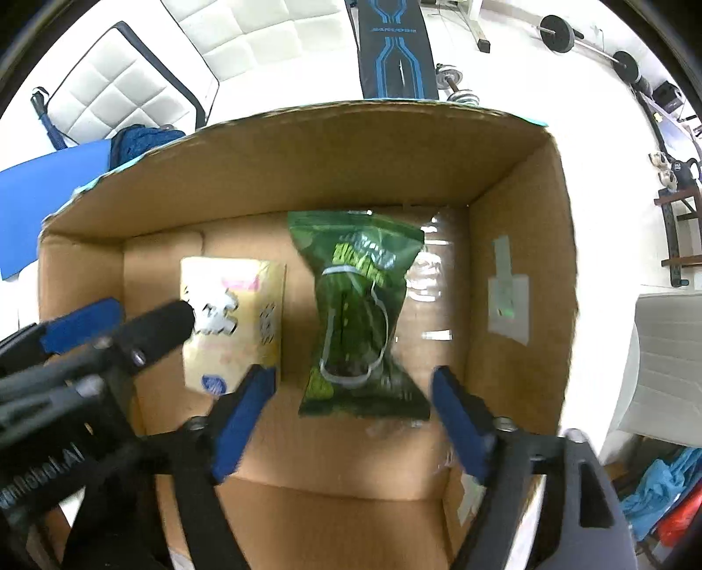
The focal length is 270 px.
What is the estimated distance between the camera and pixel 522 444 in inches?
2.30

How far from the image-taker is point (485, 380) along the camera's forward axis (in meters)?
0.142

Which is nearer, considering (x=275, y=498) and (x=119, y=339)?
(x=119, y=339)

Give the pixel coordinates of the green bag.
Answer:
(358,307)

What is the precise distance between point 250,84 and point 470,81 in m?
0.888

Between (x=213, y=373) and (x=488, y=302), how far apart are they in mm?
169

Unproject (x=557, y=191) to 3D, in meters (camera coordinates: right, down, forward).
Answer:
(0.076, -0.039, 0.072)

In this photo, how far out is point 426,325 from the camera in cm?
17.0

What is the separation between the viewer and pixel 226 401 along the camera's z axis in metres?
0.084

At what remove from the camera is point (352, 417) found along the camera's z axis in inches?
6.96

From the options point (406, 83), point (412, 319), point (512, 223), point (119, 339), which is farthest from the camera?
point (406, 83)

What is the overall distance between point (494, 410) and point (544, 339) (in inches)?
2.38

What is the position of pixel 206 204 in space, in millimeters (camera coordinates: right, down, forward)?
(-92, -59, 149)

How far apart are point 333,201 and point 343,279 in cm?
5.7

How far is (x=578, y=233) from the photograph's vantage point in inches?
2.61

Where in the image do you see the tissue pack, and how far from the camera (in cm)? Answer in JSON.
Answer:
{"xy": [237, 319], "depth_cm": 14.3}

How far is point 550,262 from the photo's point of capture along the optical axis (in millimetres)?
83

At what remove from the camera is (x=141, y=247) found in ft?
0.622

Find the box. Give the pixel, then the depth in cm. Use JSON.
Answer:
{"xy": [518, 307], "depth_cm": 11.0}

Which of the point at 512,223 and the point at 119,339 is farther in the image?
the point at 512,223
